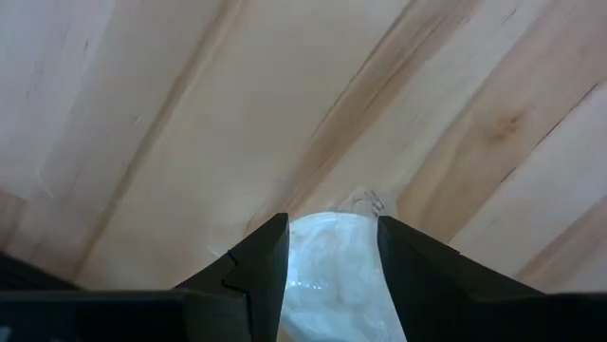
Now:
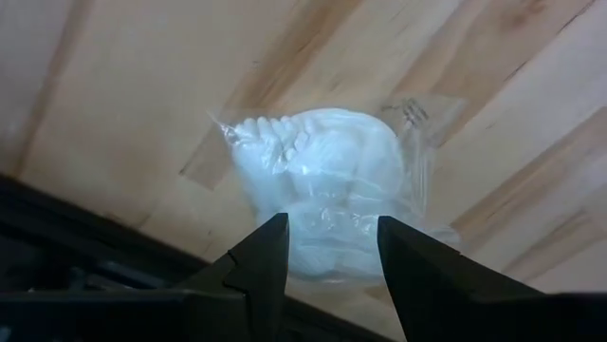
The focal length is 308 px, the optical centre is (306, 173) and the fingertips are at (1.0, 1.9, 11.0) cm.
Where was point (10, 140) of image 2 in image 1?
[75, 251]
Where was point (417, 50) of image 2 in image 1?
[417, 163]
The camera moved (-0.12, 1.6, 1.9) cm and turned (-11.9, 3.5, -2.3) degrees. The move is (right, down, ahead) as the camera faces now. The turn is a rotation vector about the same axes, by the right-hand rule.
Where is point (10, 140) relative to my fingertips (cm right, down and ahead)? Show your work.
Same point in image 1: (75, 251)
Lens distortion: small
Without the rotation = (75, 251) rotated by (11.9, -3.5, 2.3) degrees = (49, 178)
Parallax in x = 49 - 10 = 39 px
Pixels from centre = 49 - 306 = -257 px
Depth = (focal length × move right - pixels from centre × move ahead) / parallax = (308 × (-0.12) - (-257) × 1.9) / 39 = (-36.96 - (-488.3)) / 39 = 451.34 / 39 = 11.6 cm
Right of the camera ≈ -11.3 cm
Down from the camera ≈ -1.3 cm
Offset = (right, down, depth) - fingertips = (-11.3, -1.3, 11.6) - (1.0, 1.9, 11.0) = (-12.3, -3.2, 0.6) cm
If I closed now, would that point be between the fingertips? no
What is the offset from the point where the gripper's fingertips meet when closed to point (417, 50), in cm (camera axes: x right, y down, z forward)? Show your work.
Same point in image 1: (417, 163)
Lens distortion: small
Without the rotation = (417, 163) rotated by (11.9, -3.5, 2.3) degrees = (400, 103)
Parallax in y = 103 - 50 = 53 px
Pixels from centre = 103 - 173 = -70 px
Depth = (focal length × move down - pixels from centre × move ahead) / parallax = (308 × 1.6 - (-70) × 1.9) / 53 = (492.8 - (-133)) / 53 = 625.8 / 53 = 11.8 cm
Right of the camera = (x - centre x) × depth / focal length = (417 - 306) × 11.8 / 308 = 4.3 cm
Down from the camera = (y - centre y) × depth / focal length = (50 - 173) × 11.8 / 308 = -4.7 cm
Offset = (right, down, depth) - fingertips = (4.3, -4.7, 11.8) - (1.0, 1.9, 11.0) = (3.3, -6.6, 0.8) cm
If I closed now, would that point be between the fingertips? no
